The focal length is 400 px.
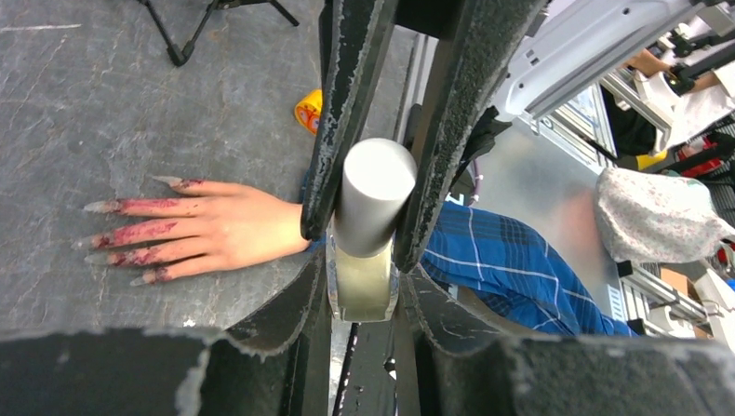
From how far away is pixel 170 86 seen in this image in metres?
0.425

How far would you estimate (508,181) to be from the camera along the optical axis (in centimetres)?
68.1

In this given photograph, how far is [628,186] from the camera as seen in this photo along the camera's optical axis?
0.737m

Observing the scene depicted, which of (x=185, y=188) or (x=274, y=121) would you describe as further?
(x=274, y=121)

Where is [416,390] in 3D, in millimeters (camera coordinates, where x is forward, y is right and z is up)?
(82, 10, -37)

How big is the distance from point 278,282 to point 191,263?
0.088 m

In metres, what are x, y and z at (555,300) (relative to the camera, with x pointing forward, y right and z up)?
(0.516, 0.242, -0.118)

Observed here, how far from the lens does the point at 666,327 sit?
28.95 inches

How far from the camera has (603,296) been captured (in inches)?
27.03

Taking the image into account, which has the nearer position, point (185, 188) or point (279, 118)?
point (185, 188)

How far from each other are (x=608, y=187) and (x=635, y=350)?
834 millimetres

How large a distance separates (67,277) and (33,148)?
117 millimetres

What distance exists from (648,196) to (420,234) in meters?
0.802

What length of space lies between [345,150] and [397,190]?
0.014 metres

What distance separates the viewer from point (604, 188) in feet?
2.468

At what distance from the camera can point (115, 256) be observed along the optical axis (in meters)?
0.324

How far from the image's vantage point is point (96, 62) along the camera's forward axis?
0.394 meters

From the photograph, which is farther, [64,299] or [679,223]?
[679,223]

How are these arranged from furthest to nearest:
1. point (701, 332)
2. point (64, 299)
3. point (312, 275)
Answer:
point (701, 332) > point (64, 299) > point (312, 275)

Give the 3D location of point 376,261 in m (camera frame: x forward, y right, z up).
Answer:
(0.106, 0.002, -0.014)

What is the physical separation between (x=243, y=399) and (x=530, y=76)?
45.7 cm

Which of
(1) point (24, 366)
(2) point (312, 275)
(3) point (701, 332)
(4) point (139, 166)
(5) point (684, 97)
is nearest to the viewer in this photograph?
(1) point (24, 366)

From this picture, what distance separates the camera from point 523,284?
1.633 feet
